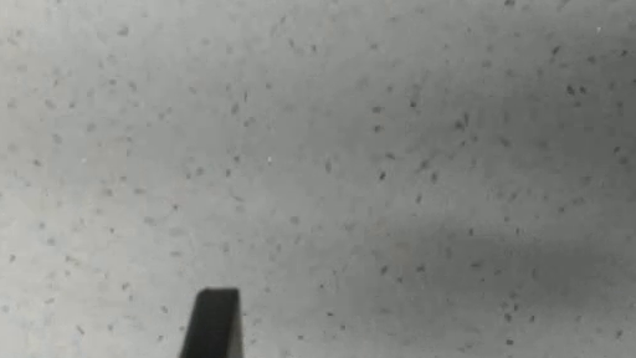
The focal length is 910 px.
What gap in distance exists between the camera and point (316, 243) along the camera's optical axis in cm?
30.1

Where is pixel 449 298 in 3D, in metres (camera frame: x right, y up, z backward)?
(0.044, -0.041, -0.305)

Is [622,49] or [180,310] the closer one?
[622,49]

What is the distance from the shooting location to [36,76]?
0.941 ft

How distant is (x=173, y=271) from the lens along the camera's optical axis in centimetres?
30.8

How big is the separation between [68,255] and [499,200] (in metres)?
0.145

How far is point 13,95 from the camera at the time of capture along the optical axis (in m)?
0.289

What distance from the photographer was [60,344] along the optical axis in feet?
1.054

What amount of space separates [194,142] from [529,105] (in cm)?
10.5

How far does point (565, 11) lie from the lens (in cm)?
26.9

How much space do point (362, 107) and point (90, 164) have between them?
0.296 feet

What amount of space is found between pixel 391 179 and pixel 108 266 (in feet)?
0.331

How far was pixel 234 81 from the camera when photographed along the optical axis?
283mm

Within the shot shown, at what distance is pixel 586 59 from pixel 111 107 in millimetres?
146

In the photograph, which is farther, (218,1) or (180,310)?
(180,310)

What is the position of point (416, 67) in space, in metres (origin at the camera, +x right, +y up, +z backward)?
(0.030, 0.033, -0.278)

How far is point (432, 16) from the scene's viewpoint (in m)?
0.272

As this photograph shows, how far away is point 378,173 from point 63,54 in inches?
4.12

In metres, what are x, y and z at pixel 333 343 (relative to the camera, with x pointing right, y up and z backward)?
(0.005, -0.057, -0.314)

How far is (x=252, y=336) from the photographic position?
0.315 meters
